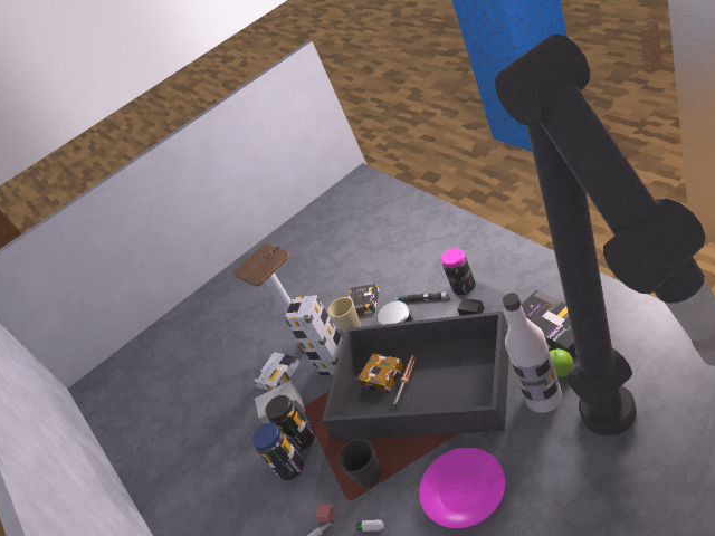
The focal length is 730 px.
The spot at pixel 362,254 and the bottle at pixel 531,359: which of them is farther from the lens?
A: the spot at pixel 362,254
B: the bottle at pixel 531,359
A
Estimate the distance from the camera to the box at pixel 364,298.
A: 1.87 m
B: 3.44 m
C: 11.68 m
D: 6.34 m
A
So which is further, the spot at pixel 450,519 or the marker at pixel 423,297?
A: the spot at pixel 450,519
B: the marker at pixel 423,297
B
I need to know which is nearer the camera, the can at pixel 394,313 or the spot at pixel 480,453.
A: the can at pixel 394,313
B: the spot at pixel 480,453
B
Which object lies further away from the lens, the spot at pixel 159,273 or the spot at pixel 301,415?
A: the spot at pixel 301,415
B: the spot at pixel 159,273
B
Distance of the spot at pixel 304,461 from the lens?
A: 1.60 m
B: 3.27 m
A
